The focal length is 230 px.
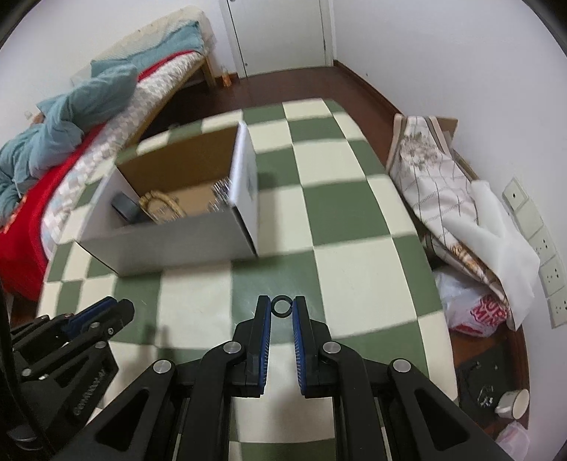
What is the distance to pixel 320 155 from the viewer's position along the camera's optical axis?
0.925 ft

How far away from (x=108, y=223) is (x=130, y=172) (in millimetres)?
76

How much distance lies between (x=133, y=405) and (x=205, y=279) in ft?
0.543

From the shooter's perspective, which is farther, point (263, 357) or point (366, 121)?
point (366, 121)

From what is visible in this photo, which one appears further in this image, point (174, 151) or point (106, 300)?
point (174, 151)

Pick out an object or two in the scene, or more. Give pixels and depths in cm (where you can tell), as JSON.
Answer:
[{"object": "door", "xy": [279, 30]}, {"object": "small dark ring", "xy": [282, 307]}, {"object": "table", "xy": [357, 223], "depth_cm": 21.7}, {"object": "plastic bag", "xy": [476, 308]}]

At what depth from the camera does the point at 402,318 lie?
158 millimetres

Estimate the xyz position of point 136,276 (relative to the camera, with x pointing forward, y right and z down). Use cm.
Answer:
(21.4, -16.5, 4.9)

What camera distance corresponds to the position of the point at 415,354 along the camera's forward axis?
13.9 cm

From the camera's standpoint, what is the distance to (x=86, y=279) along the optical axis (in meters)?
0.222

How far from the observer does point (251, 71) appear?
1.867 m

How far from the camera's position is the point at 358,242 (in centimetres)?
20.4

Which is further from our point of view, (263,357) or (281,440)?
(281,440)

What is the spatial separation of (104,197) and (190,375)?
251mm

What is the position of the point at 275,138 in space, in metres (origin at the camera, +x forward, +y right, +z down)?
(0.319, -0.011, -0.137)

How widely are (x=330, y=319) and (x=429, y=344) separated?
3.51 inches

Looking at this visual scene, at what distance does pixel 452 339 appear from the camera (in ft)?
1.556

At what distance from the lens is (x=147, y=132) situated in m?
1.501
